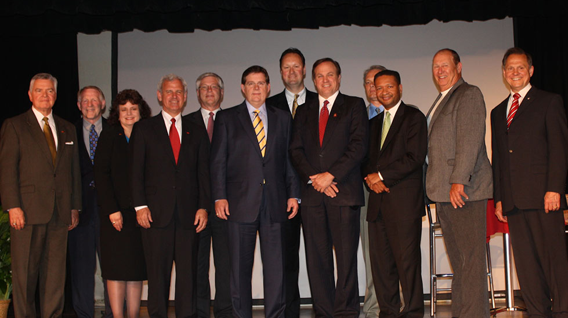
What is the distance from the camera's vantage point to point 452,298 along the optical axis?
407 cm

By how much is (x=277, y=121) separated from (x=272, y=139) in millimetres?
140

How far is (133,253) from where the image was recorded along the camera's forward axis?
13.4ft

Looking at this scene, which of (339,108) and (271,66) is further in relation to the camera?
(271,66)

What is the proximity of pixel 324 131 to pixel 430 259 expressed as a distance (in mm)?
1853

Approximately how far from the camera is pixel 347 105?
4.18 m

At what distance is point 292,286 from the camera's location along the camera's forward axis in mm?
4306

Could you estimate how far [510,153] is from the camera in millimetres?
4015

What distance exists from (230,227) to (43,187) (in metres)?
1.33

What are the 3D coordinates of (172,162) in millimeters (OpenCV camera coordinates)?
(-747, 23, 4079)

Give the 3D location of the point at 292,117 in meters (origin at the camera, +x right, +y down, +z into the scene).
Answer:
(0.06, -0.30, 4.37)

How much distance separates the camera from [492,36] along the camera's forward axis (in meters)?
6.35

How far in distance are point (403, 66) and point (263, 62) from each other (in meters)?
1.47

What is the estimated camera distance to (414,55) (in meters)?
6.36

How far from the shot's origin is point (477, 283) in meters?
3.90

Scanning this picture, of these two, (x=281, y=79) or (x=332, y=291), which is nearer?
(x=332, y=291)

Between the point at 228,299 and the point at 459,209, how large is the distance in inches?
69.1

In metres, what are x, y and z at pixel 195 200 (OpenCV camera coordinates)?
(-0.60, 0.28, 4.11)

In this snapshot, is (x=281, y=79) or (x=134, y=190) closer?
(x=134, y=190)

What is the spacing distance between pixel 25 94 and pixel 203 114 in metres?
2.72

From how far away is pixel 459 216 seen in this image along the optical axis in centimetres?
398
